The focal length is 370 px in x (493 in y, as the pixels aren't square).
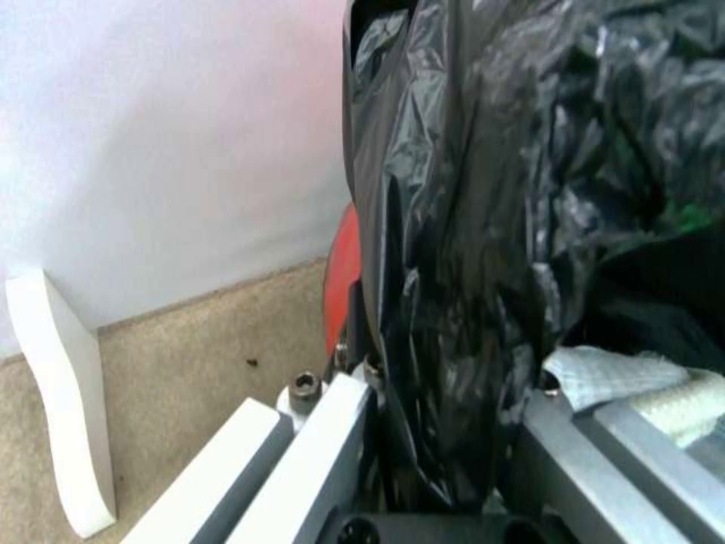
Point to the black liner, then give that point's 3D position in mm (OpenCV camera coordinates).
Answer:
(468, 227), at (20, -6, 69)

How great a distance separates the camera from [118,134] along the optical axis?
0.243 meters

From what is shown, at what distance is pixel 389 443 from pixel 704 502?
5.6 cm

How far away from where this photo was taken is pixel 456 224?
7.1 centimetres

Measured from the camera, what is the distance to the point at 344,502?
7.6 centimetres

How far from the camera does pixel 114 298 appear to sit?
353 millimetres

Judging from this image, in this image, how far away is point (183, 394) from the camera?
37.8 centimetres

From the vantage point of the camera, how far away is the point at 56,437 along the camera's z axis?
299mm

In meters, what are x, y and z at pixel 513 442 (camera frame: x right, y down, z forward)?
(0.032, 0.027, 0.077)

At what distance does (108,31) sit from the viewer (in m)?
0.202

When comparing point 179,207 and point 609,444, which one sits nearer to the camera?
point 609,444

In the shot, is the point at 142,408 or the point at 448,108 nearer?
the point at 448,108

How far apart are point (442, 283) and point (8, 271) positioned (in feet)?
1.187

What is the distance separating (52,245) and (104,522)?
0.594 ft

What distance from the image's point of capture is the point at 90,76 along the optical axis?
21.4 cm

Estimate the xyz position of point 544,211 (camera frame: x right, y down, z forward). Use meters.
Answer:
(0.031, -0.008, 0.062)

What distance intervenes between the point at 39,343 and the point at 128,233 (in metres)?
0.096

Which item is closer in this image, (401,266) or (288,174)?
(401,266)
